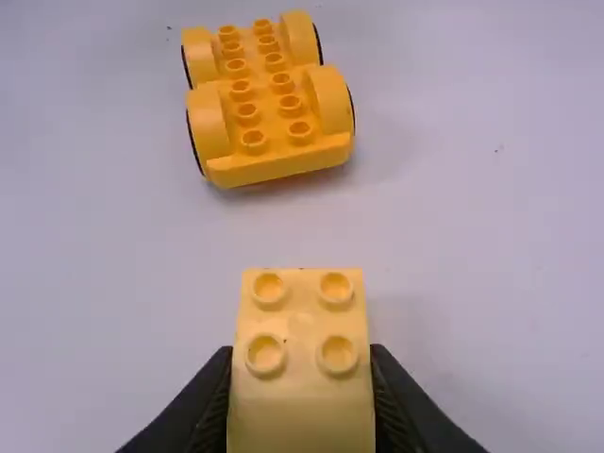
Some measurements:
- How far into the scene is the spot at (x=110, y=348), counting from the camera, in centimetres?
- 11.0 centimetres
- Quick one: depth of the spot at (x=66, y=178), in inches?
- 6.1 inches
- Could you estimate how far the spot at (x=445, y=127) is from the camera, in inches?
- 6.2 inches
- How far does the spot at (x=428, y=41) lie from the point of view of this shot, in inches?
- 7.9 inches
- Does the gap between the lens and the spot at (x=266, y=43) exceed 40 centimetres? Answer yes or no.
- no
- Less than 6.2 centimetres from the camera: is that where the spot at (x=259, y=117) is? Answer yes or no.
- no
